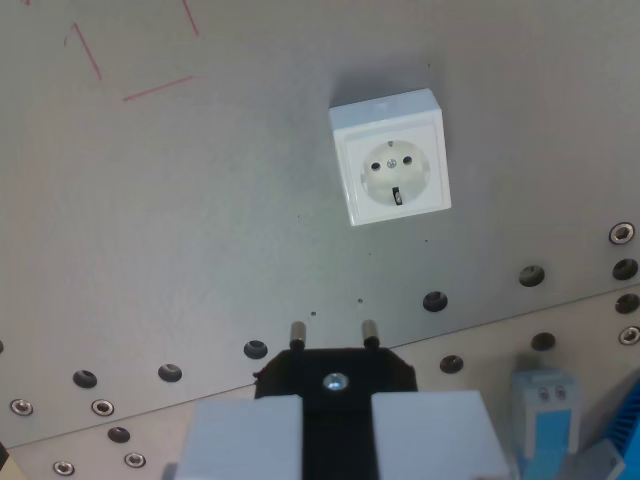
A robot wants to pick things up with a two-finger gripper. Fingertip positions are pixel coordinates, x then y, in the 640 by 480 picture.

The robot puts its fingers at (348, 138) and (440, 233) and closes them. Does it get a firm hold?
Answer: No

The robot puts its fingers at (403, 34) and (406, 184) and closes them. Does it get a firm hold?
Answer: No

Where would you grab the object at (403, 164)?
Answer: [[321, 167], [456, 142]]

